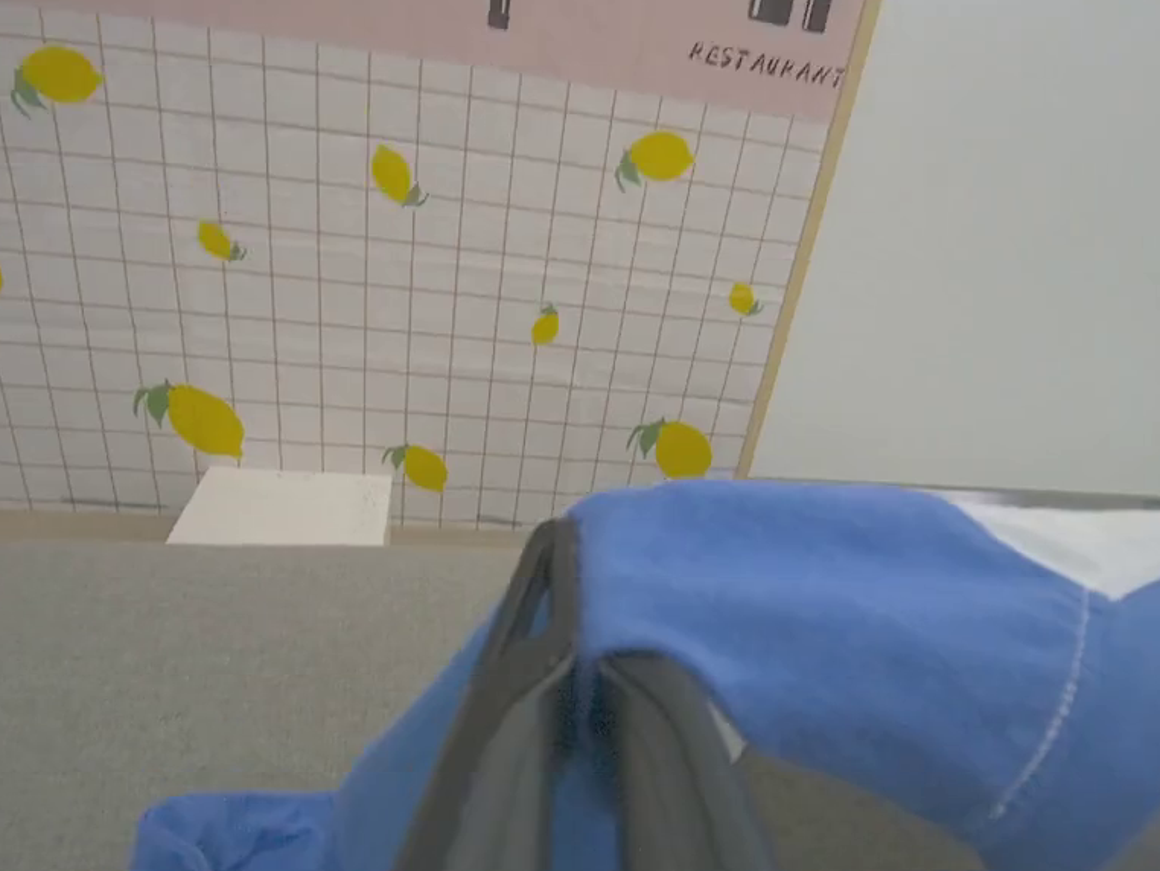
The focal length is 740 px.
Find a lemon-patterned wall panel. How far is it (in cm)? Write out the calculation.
Location: (194, 273)
Opposite edges: (161, 510), (207, 29)
Apparent size = sqrt((207 - 161)**2 + (510 - 29)**2) = 483 px
True size ~ 53.5 cm
Distance from the camera = focal length * true size / apparent size = 740 * 53.5 / 483 = 82.0 cm
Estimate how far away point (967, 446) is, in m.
1.250
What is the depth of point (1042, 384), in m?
1.209
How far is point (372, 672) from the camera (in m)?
0.338
